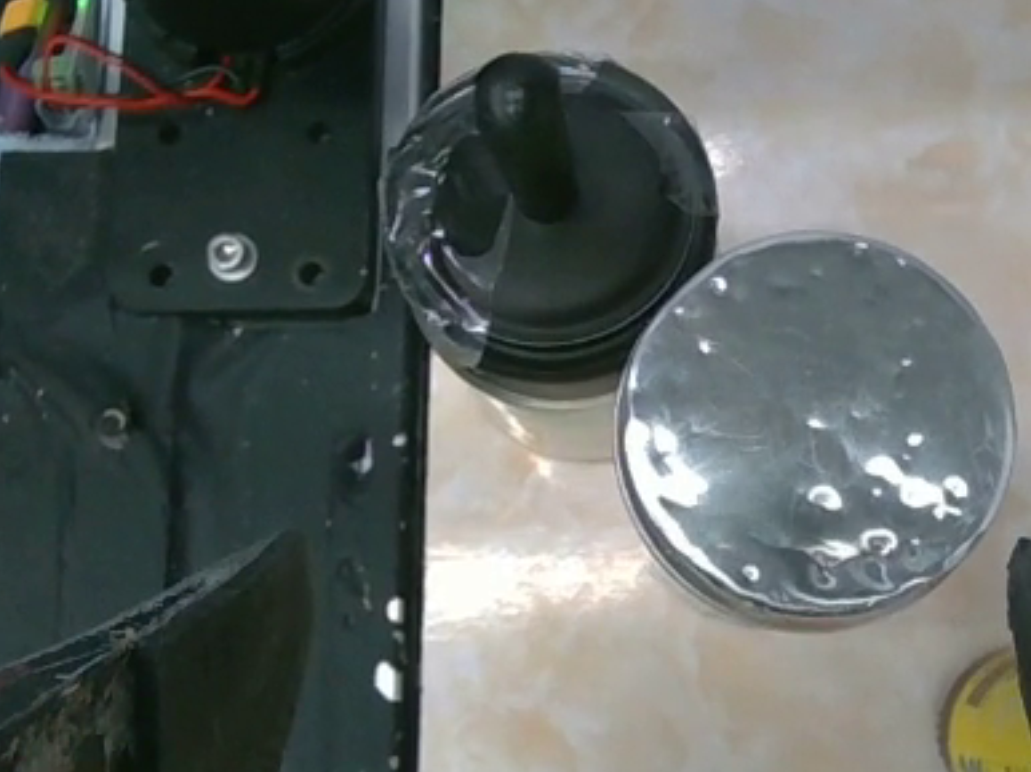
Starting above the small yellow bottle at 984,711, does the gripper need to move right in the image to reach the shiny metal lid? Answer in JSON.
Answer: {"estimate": "no"}
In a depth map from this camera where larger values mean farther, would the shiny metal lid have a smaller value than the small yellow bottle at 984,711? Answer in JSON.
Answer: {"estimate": "yes"}
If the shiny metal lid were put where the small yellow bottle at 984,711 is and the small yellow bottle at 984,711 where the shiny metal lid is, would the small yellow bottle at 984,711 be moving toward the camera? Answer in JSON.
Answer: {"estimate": "yes"}
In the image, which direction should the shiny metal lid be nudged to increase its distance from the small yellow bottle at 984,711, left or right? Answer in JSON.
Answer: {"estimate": "left"}
